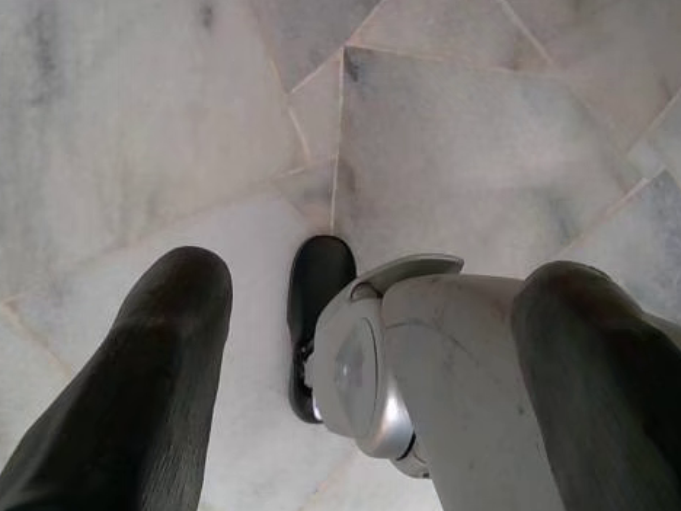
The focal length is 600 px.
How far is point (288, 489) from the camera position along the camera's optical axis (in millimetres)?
629

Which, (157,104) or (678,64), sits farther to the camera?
(678,64)

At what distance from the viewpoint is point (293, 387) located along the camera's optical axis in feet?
2.010

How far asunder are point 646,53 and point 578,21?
8.7cm

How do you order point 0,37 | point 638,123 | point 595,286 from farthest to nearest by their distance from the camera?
point 638,123 > point 0,37 > point 595,286

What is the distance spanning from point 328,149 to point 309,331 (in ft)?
0.634

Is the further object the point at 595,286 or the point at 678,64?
the point at 678,64

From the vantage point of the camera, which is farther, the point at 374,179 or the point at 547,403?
the point at 374,179

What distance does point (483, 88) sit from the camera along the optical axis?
655 mm

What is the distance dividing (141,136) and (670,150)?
0.581 m

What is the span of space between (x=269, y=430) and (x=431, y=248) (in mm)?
261

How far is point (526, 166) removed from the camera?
0.662 m

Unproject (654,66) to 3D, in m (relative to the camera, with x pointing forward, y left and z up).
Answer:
(0.676, -0.351, 0.212)

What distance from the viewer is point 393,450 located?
279 mm

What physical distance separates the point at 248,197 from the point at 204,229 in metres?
0.057

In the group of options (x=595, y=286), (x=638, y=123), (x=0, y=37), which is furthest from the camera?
(x=638, y=123)

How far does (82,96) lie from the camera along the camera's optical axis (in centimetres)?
61.6

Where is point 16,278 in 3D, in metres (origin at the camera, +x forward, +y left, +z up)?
(0.609, 0.334, -0.024)

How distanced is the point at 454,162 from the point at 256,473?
39.6 cm

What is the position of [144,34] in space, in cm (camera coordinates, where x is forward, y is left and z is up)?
(62.1, 20.3, 22.9)

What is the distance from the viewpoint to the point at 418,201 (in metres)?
0.649

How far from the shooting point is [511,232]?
2.170ft

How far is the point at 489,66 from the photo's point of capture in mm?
656
